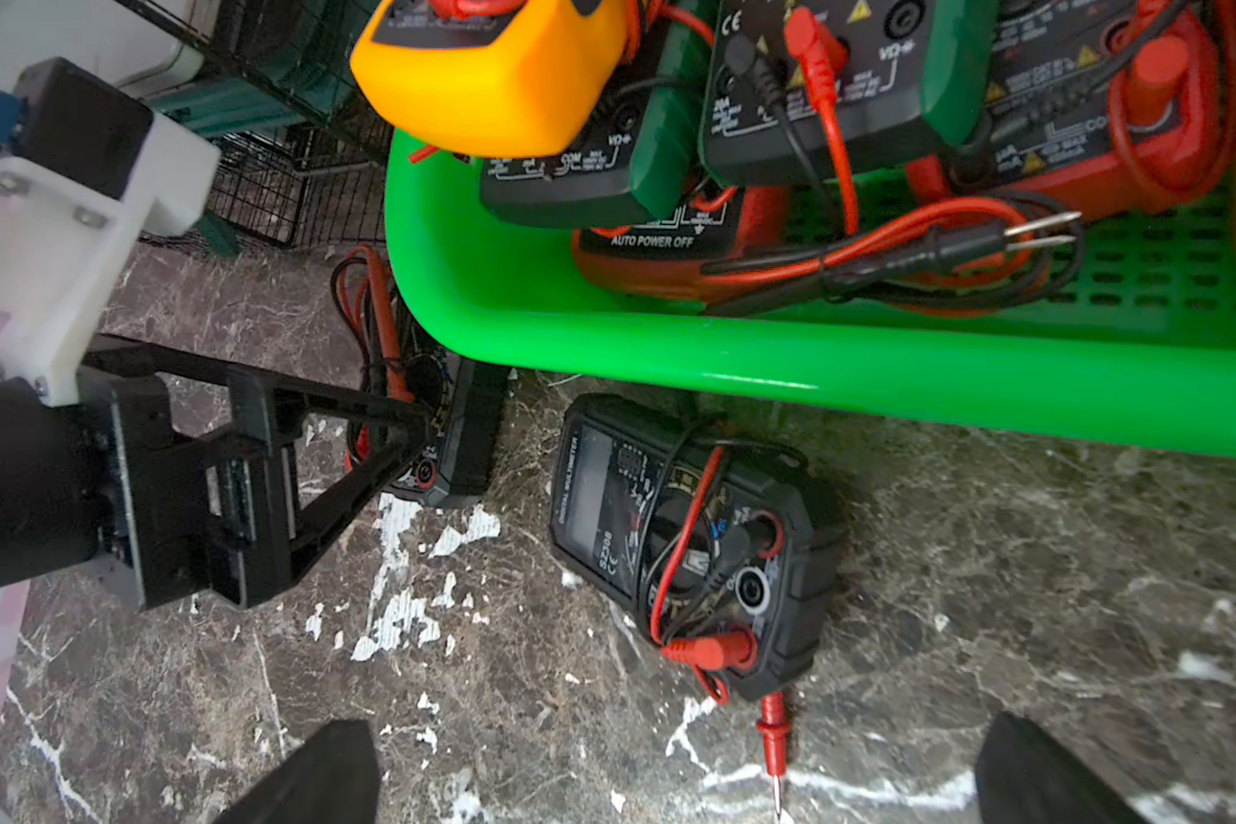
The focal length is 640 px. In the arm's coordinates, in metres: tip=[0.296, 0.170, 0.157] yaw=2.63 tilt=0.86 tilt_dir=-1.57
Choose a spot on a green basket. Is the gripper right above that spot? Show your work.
Green basket: pixel (955, 382)
Where the gripper would land: (888, 655)
Error right in the image ≈ 0.039 m
Error up in the image ≈ 0.060 m
Image right, in the arm's axes = (cos(yaw), sin(yaw)) = (cos(2.63), sin(2.63)) = (-0.872, 0.490)
Image up, in the arm's axes = (-sin(yaw), cos(yaw)) = (-0.490, -0.872)
Move = error right × image right + error up × image up = 0.039 × (-0.872, 0.490) + 0.060 × (-0.490, -0.872) = (-0.063, -0.033) m
Goal = tip + move = (0.296, 0.170) + (-0.063, -0.033) = (0.233, 0.137) m
Distance to move = √((-0.063)² + (-0.033)²) = 0.071 m
Lined up (within 0.02 m)? 0.071 ≥ 0.02, so no
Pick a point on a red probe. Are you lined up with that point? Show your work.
Red probe: pixel (773, 734)
Where the gripper would land: (888, 655)
Error right in the image ≈ -0.038 m
Error up in the image ≈ -0.026 m
Image right, in the arm's axes = (cos(yaw), sin(yaw)) = (cos(2.63), sin(2.63)) = (-0.872, 0.490)
Image up, in the arm's axes = (-sin(yaw), cos(yaw)) = (-0.490, -0.872)
Move = error right × image right + error up × image up = -0.038 × (-0.872, 0.490) + (-0.026) × (-0.490, -0.872) = (0.046, 0.004) m
Goal = tip + move = (0.296, 0.170) + (0.046, 0.004) = (0.342, 0.174) m
Distance to move = √(0.046² + 0.004²) = 0.046 m
Lined up (within 0.02 m)? 0.046 ≥ 0.02, so no
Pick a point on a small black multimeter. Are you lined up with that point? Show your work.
Small black multimeter: pixel (687, 530)
Where the gripper would land: (888, 655)
Error right in the image ≈ -0.044 m
Error up in the image ≈ 0.036 m
Image right, in the arm's axes = (cos(yaw), sin(yaw)) = (cos(2.63), sin(2.63)) = (-0.872, 0.490)
Image up, in the arm's axes = (-sin(yaw), cos(yaw)) = (-0.490, -0.872)
Move = error right × image right + error up × image up = -0.044 × (-0.872, 0.490) + 0.036 × (-0.490, -0.872) = (0.021, -0.053) m
Goal = tip + move = (0.296, 0.170) + (0.021, -0.053) = (0.317, 0.117) m
Distance to move = √(0.021² + (-0.053)²) = 0.057 m
Lined up (within 0.02 m)? 0.057 ≥ 0.02, so no
